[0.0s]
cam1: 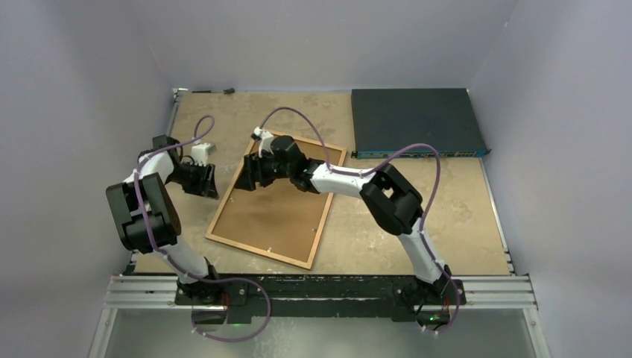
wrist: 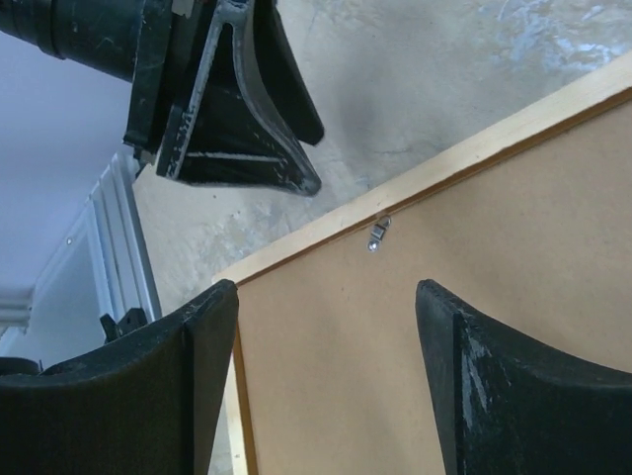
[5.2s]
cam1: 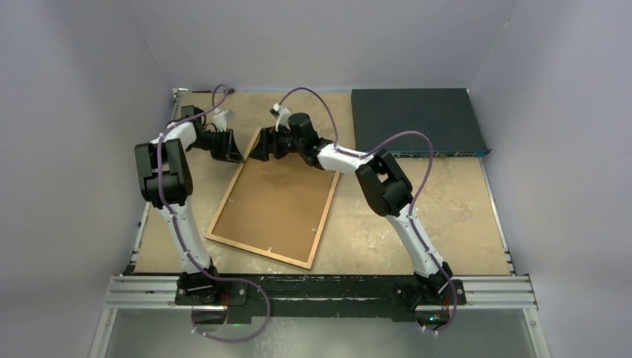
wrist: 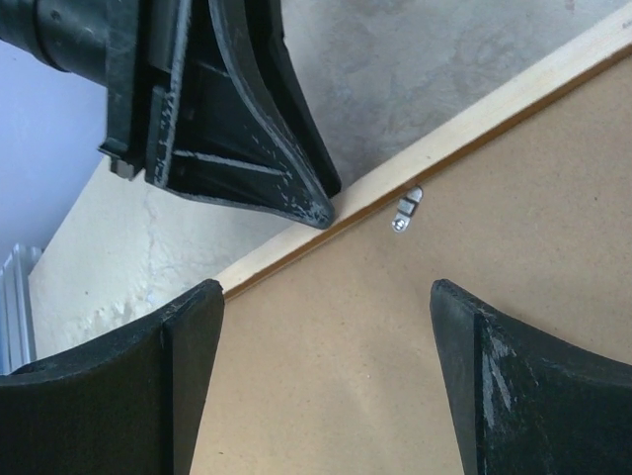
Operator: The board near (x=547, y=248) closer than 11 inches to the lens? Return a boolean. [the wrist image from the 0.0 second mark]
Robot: true
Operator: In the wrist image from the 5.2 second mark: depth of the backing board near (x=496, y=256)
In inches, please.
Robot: about 6.6 inches
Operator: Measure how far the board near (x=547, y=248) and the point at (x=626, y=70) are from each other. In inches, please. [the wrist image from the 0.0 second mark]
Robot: about 3.1 inches
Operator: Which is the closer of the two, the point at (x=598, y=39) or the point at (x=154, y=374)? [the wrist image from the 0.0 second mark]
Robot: the point at (x=154, y=374)
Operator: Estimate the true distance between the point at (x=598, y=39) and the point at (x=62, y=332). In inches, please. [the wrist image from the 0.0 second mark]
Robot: about 23.6 inches
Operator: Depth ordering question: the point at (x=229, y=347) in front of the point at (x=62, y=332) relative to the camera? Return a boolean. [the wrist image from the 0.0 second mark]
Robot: true
